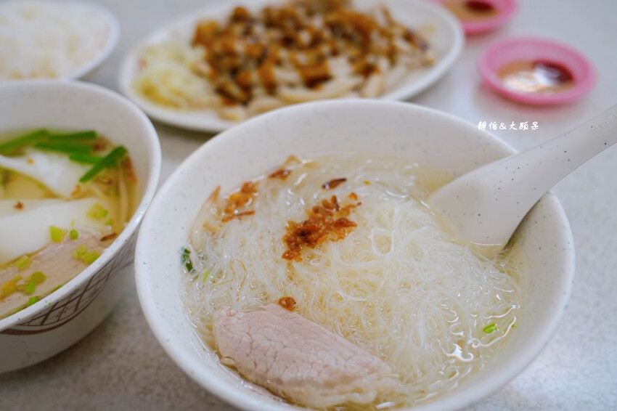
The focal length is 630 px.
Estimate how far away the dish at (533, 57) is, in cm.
45.2
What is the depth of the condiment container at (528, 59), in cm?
45.2
